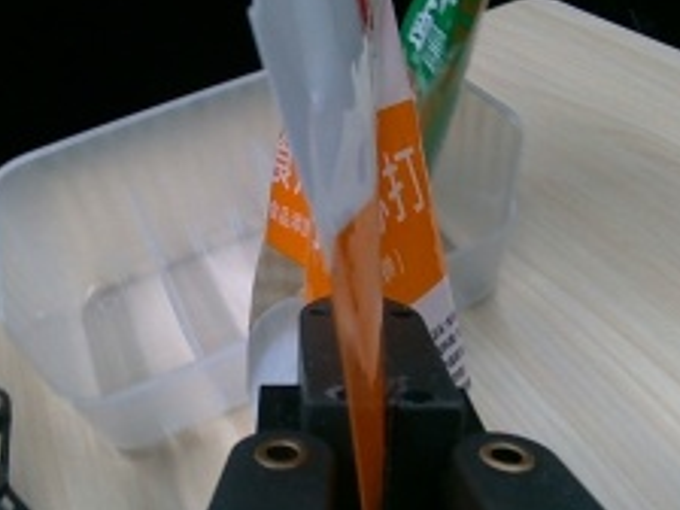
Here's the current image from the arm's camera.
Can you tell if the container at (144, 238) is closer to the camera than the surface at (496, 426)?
No.
